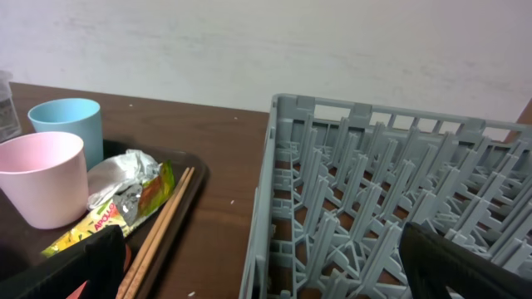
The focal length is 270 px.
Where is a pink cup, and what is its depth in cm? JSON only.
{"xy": [54, 188], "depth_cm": 24.6}
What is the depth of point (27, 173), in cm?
22.9
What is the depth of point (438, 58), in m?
0.538
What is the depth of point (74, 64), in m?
0.585
